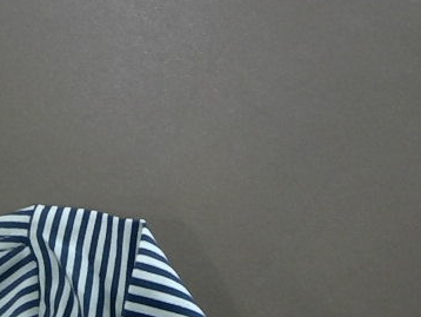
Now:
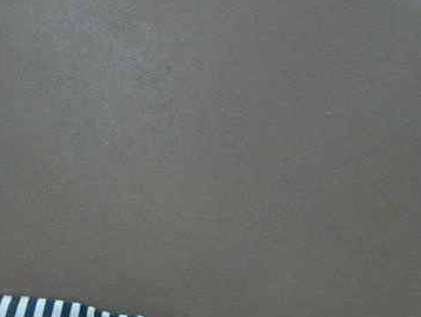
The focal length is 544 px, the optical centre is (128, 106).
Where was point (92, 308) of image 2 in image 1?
[106, 213]
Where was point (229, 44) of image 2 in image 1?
[220, 4]
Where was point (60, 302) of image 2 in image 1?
[82, 209]
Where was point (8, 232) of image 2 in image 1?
[40, 156]
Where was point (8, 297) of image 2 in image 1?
[41, 205]
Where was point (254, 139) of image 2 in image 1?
[237, 81]
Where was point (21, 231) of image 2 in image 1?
[50, 155]
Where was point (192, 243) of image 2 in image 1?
[184, 163]
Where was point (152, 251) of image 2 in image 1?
[152, 169]
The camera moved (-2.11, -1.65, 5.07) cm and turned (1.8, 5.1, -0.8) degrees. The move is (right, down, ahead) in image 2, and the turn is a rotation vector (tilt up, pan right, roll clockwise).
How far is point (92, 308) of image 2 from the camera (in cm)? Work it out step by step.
Same point in image 1: (106, 213)
Lens distortion: small
Without the rotation = (106, 213) rotated by (-1.8, -5.1, 0.8) degrees = (55, 231)
Disparity in y = 231 - 308 = -77 px
Pixels from centre = 231 - 106 = 125 px
Depth = (focal length · move down - pixels from centre · move ahead) / disparity = (544 · (-1.65) - 125 · 5.07) / (-77) = (-897.6 - 633.75) / (-77) = -1531.35 / (-77) = 19.9 cm
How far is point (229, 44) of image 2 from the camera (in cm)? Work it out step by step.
Same point in image 1: (220, 4)
Lens distortion: small
Without the rotation = (220, 4) rotated by (-1.8, -5.1, 0.8) degrees = (172, 24)
Disparity in x = 172 - 229 = -57 px
Pixels from centre = 172 - 128 = 44 px
Depth = (focal length · move right - pixels from centre · move ahead) / disparity = (544 · (-2.11) - 44 · 5.07) / (-57) = (-1147.84 - 223.08) / (-57) = -1370.92 / (-57) = 24.1 cm
